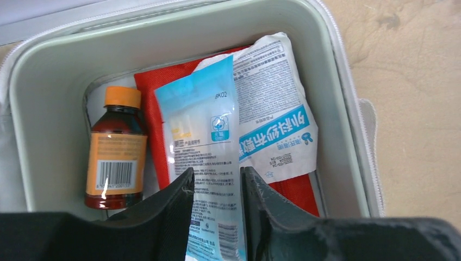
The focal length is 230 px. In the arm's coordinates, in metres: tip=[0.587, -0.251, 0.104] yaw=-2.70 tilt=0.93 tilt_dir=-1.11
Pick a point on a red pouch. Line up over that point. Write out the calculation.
Red pouch: pixel (293, 187)
Spot straight below the gripper: (228, 166)
Gap right in the image ≈ 0.057 m
Gap up in the image ≈ -0.017 m
Image right, in the arm's axes = (cos(yaw), sin(yaw)) = (cos(-2.70), sin(-2.70)) = (-0.904, -0.427)
Image up, in the arm's axes = (-sin(yaw), cos(yaw)) = (0.427, -0.904)
Move = gap right · image right + gap up · image up = 0.057 · (-0.904, -0.427) + (-0.017) · (0.427, -0.904) = (-0.059, -0.009) m
New position = tip + move = (0.587, -0.251) + (-0.059, -0.009) = (0.528, -0.260) m
Distance to move = √((-0.059)² + (-0.009)²) = 0.060 m
Lined up already (within 0.02 m)? 0.060 ≥ 0.02, so no
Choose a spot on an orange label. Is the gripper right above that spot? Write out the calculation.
Orange label: pixel (117, 150)
Spot straight below the gripper: (228, 166)
Gap right in the image ≈ -0.084 m
Gap up in the image ≈ 0.013 m
Image right, in the arm's axes = (cos(yaw), sin(yaw)) = (cos(-2.70), sin(-2.70)) = (-0.904, -0.427)
Image up, in the arm's axes = (-sin(yaw), cos(yaw)) = (0.427, -0.904)
Move = gap right · image right + gap up · image up = -0.084 · (-0.904, -0.427) + 0.013 · (0.427, -0.904) = (0.081, 0.024) m
New position = tip + move = (0.587, -0.251) + (0.081, 0.024) = (0.668, -0.227) m
Distance to move = √(0.081² + 0.024²) = 0.084 m
Lined up (within 0.02 m)? 0.084 ≥ 0.02, so no
